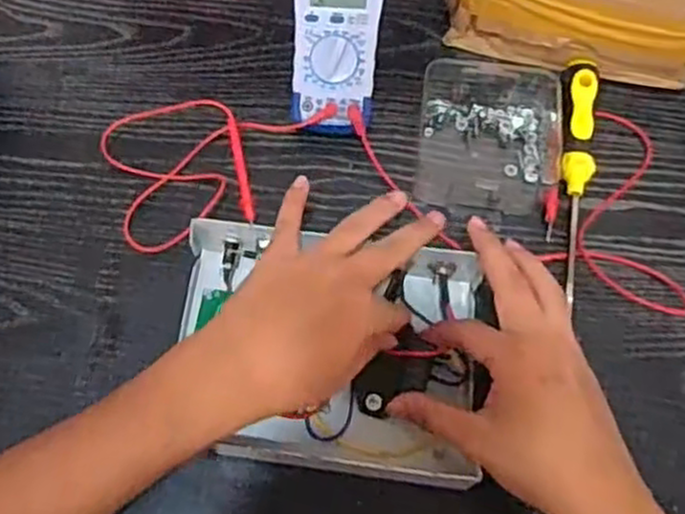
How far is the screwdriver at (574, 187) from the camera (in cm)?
55.9
